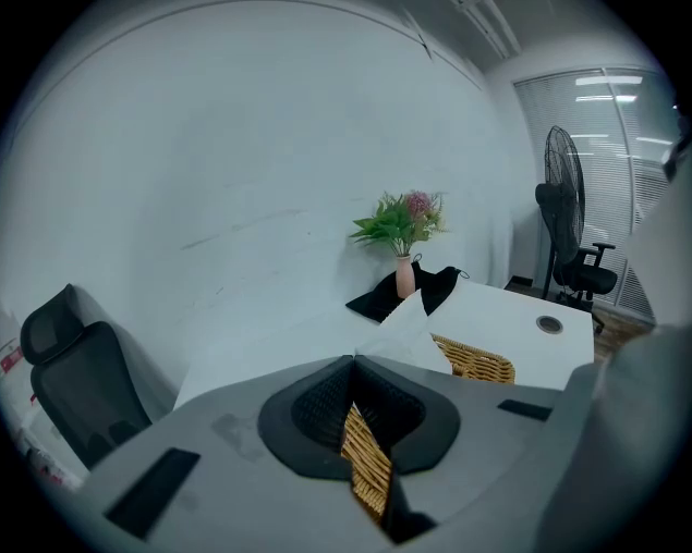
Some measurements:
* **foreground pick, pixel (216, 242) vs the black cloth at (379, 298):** pixel (216, 242)
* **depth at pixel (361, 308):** 45.5cm
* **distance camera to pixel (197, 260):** 31.9cm
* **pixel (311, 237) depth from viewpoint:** 43.3cm
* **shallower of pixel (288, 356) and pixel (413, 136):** pixel (288, 356)
